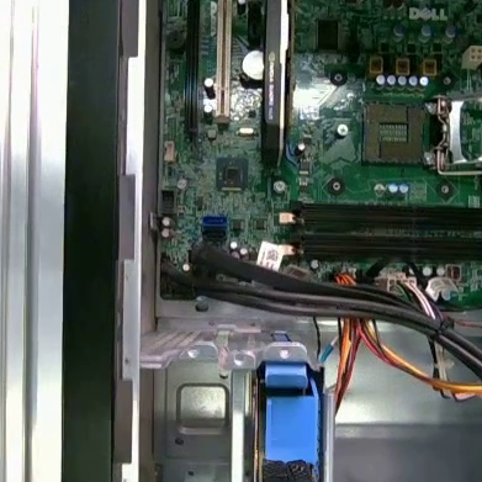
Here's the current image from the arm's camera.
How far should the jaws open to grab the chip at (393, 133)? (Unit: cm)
About 4.1 cm.
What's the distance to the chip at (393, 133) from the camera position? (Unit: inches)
The depth is 13.1 in.
